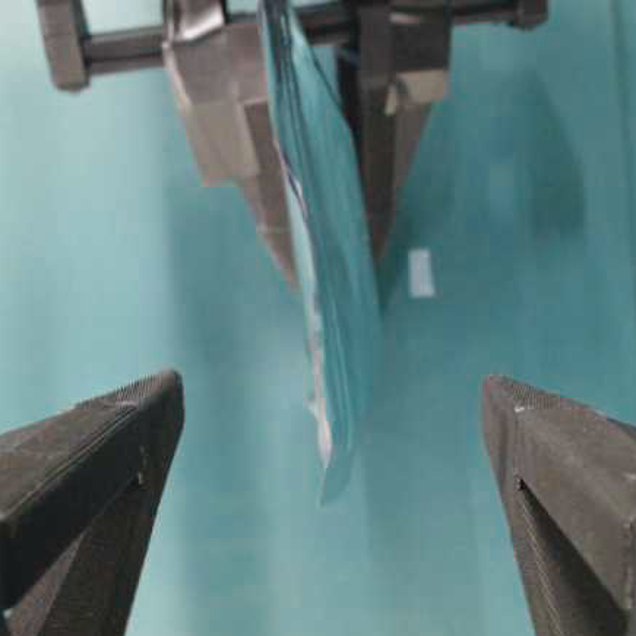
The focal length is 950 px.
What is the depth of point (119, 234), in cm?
36.2
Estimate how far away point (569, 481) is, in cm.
11.3
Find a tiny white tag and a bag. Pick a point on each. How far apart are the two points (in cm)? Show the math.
Tiny white tag: pixel (421, 271), depth ≈ 37.0 cm
Bag: pixel (328, 263), depth ≈ 22.4 cm
Offset across the image ≈ 3.6 cm
Depth offset = 37.0 - 22.4 = 14.6 cm
Total distance = √(offset across the image² + depth offset²) = √(3.6² + 14.6²) = 15.0 cm
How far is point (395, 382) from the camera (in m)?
0.37
